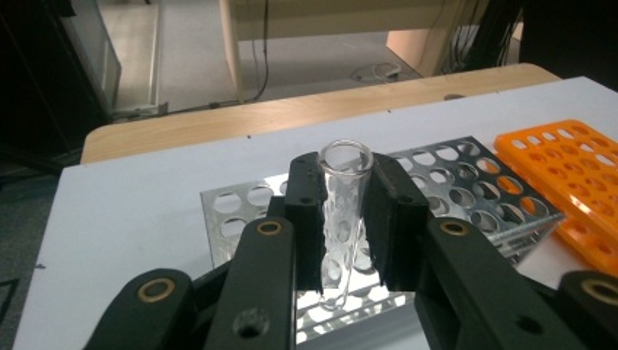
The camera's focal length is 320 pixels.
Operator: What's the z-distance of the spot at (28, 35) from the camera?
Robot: Maybe 104 cm.
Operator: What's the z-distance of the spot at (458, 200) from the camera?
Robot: Maybe 23 cm.
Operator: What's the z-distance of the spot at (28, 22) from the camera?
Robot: Maybe 102 cm.
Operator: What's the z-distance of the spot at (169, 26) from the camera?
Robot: Maybe 247 cm.
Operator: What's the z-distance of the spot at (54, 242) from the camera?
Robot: Maybe 28 cm.
